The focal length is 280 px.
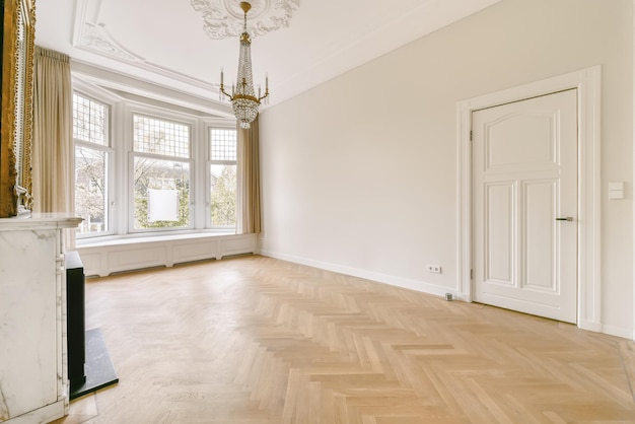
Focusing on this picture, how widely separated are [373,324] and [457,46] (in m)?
3.16

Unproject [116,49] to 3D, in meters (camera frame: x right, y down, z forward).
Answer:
(-2.81, -2.28, 3.86)

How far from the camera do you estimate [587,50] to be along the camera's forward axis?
7.79 ft

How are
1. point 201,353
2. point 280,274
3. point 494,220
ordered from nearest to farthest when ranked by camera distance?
point 201,353 < point 494,220 < point 280,274

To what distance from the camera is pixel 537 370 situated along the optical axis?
1.78m

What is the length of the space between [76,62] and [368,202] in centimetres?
477

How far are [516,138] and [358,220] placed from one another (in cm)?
216

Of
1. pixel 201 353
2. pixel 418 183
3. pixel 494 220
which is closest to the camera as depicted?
pixel 201 353

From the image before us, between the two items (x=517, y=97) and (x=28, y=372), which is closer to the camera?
(x=28, y=372)

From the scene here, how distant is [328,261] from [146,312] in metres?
2.68

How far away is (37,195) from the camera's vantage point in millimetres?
3545

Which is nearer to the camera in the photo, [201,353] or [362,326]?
[201,353]

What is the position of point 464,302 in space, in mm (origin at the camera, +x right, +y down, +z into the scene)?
(1626, 1007, 3061)

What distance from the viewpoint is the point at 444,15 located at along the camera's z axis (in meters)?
3.07

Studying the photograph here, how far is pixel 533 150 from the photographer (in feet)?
8.81

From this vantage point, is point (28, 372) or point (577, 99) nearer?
point (28, 372)

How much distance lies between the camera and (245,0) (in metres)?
2.93

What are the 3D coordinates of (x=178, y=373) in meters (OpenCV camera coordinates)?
(-0.89, 1.03, 1.75)

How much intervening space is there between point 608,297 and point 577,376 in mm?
1041

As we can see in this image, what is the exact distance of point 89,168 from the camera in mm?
4582

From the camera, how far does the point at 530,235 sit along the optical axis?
8.92 feet

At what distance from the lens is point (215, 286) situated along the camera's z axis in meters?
3.72

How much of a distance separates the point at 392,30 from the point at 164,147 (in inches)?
184
